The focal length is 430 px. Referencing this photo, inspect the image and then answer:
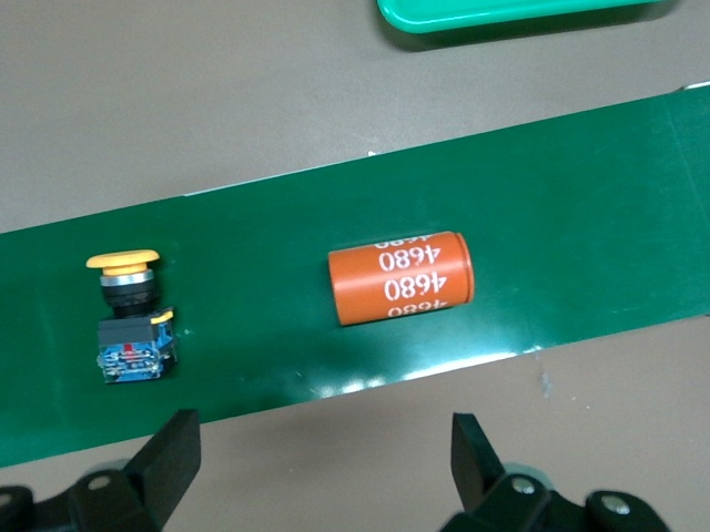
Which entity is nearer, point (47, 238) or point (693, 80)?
point (47, 238)

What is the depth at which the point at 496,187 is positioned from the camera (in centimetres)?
27.7

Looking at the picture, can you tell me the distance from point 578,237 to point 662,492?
0.258 m

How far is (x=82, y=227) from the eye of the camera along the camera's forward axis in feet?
0.891

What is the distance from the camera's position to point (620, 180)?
0.913ft

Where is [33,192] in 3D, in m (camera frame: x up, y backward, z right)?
(0.061, -0.341, -0.260)

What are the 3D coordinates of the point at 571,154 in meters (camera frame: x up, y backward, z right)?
(0.074, -0.277, 0.139)

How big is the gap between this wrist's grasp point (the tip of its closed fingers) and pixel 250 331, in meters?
0.129

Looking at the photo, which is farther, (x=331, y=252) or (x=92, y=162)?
(x=92, y=162)

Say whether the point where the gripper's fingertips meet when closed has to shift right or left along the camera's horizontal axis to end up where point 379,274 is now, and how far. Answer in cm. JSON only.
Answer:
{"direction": "right", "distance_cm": 2.3}

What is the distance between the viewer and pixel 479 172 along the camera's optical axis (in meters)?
0.276

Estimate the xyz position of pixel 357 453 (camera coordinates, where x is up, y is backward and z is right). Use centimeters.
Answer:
(-15.6, -35.8, 0.0)

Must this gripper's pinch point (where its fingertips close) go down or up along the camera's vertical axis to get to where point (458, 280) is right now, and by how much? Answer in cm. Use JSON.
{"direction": "up", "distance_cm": 5.2}

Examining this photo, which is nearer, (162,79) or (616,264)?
(616,264)

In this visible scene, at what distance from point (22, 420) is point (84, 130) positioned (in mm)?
219

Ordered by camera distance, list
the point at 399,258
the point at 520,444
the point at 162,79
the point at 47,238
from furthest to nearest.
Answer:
1. the point at 520,444
2. the point at 162,79
3. the point at 47,238
4. the point at 399,258

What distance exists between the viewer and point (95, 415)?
278mm

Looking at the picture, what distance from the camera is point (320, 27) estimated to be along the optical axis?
339mm

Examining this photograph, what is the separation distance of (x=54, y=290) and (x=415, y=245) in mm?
231

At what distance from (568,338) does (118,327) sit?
283 millimetres

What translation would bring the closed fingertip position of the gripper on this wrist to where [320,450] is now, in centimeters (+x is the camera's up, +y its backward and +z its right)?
(-9.3, -19.4, -2.1)

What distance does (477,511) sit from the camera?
9.3 cm

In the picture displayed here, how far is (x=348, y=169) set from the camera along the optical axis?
0.274 metres

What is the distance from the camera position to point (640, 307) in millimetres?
281

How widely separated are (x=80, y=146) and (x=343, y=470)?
340 millimetres

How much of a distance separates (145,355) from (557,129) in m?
0.294

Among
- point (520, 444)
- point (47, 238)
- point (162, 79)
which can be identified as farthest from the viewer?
point (520, 444)
